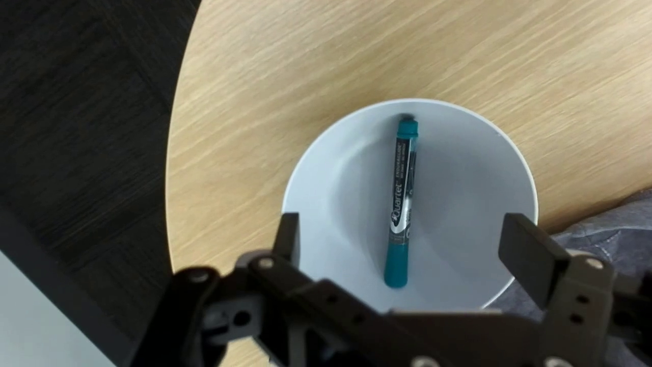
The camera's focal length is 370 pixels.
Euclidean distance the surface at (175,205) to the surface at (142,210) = 911 mm
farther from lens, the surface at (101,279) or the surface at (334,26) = the surface at (101,279)
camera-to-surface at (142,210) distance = 1115 mm
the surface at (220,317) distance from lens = 108 mm
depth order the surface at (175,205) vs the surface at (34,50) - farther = the surface at (34,50)
